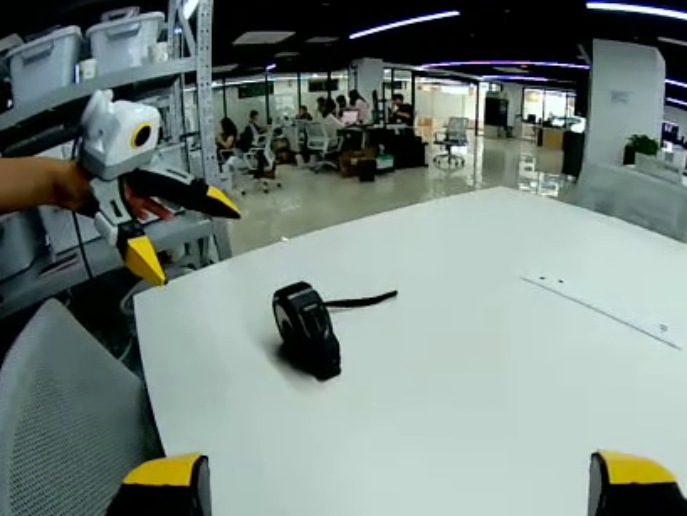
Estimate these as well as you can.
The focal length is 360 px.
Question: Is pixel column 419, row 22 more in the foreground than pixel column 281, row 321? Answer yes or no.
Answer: no

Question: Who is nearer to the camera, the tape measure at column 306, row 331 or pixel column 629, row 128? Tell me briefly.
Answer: the tape measure at column 306, row 331

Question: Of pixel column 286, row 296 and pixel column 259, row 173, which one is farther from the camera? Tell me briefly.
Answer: Probably pixel column 259, row 173.

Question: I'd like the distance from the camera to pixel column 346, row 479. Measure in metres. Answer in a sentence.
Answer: I'd estimate 0.25 m.

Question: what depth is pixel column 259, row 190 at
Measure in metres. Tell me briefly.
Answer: Close to 4.76 m.

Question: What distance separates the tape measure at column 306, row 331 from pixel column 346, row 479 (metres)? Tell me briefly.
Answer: Just about 0.16 m.

